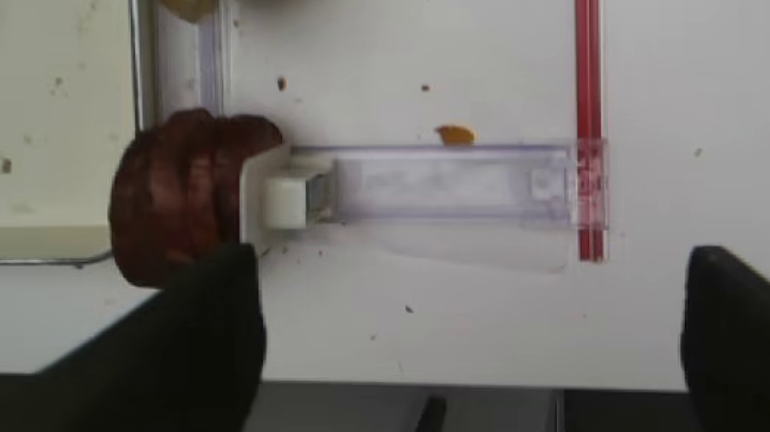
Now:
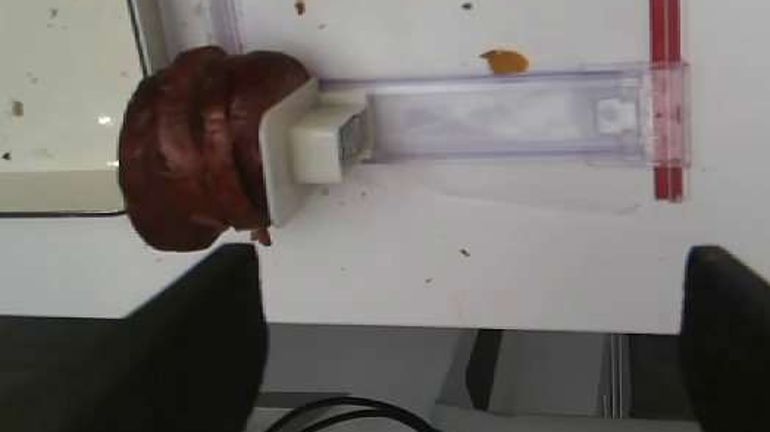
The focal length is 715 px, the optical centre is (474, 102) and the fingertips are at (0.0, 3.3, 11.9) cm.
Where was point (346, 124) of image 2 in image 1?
[313, 179]
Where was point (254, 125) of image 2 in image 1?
[235, 171]
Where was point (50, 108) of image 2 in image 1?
[41, 168]
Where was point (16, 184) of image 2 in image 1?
out of view
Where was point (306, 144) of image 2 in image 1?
[277, 193]
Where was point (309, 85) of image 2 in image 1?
[283, 148]
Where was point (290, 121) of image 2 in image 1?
[265, 173]
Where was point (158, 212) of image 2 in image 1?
[139, 246]
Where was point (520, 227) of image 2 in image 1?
[461, 285]
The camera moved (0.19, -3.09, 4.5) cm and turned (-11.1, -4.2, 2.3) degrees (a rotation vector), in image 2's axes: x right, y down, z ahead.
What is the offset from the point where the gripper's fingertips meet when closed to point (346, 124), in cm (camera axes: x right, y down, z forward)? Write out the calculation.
In image 1: (313, 179)
Lens distortion: small
Corrected for the turn = (313, 179) rotated by (11.1, 4.2, -2.3) degrees = (368, 45)
Disparity in y = 45 - 124 = -79 px
Pixels from centre = 45 - 102 = -57 px
Depth = (focal length * move down - pixels from centre * move ahead) / disparity = (715 * (-3.09) - (-57) * 4.5) / (-79) = (-2209.35 - (-256.5)) / (-79) = -1952.85 / (-79) = 24.7 cm
Right of the camera = (x - centre x) * depth / focal length = (346 - 474) * 24.7 / 715 = -4.4 cm
Down from the camera = (y - centre y) * depth / focal length = (124 - 102) * 24.7 / 715 = 0.8 cm
Offset = (right, down, depth) - fingertips = (-4.4, 0.8, 24.7) - (0.0, 3.3, 11.9) = (-4.4, -2.5, 12.8) cm
If I closed now, would that point be between the fingertips? no
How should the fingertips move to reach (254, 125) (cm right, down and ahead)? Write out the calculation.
In image 1: (235, 171)
Lens distortion: small
Corrected for the turn = (235, 171) rotated by (11.1, 4.2, -2.3) degrees = (292, 40)
Disparity in y = 40 - 125 = -85 px
Pixels from centre = 40 - 102 = -62 px
Depth = (focal length * move down - pixels from centre * move ahead) / disparity = (715 * (-3.09) - (-62) * 4.5) / (-85) = (-2209.35 - (-279)) / (-85) = -1930.35 / (-85) = 22.7 cm
Right of the camera = (x - centre x) * depth / focal length = (254 - 474) * 22.7 / 715 = -7.0 cm
Down from the camera = (y - centre y) * depth / focal length = (125 - 102) * 22.7 / 715 = 0.7 cm
Offset = (right, down, depth) - fingertips = (-7.0, 0.7, 22.7) - (0.0, 3.3, 11.9) = (-7.0, -2.6, 10.8) cm
If I closed now, would that point be between the fingertips? no
